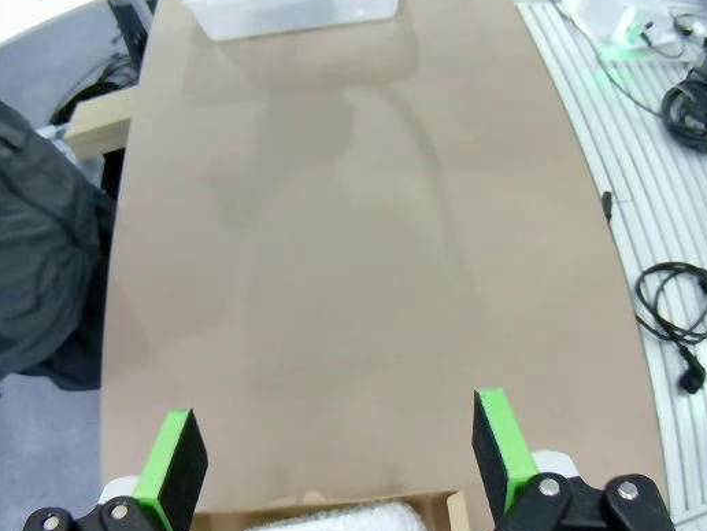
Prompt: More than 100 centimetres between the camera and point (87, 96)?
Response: yes

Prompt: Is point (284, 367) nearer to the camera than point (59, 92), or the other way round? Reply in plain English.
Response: Closer: point (284, 367)

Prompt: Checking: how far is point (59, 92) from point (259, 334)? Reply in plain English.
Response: Roughly 213.5 centimetres.

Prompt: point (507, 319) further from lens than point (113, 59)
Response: no

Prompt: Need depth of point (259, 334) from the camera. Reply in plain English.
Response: 51.5 centimetres, roughly.

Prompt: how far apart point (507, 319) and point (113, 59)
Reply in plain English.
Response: I get 220.5 centimetres.

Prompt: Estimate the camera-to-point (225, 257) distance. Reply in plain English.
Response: Somewhere near 55.4 centimetres.

